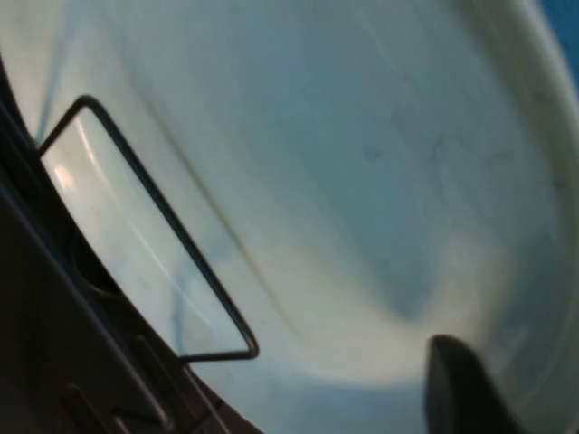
### Between point x=27, y=387 and point x=24, y=419, what's the distance, in centimeters? Just the number.
1.3

### Quick check: how far is point x=474, y=366 from point x=507, y=419, in centimeters? Just the number.
1.6

### Which is nearest the camera out of point x=24, y=419 and point x=457, y=410?
point x=457, y=410

### Camera-to-point x=507, y=419 range, in centimeters? Just the number.
8.1

### Not the pixel distance, the real one: how far is point x=503, y=410 from point x=457, y=410, in centimeters? Just the number.
0.7

### Between point x=503, y=410 and point x=27, y=387, which is further from where the shot was taken?
point x=27, y=387

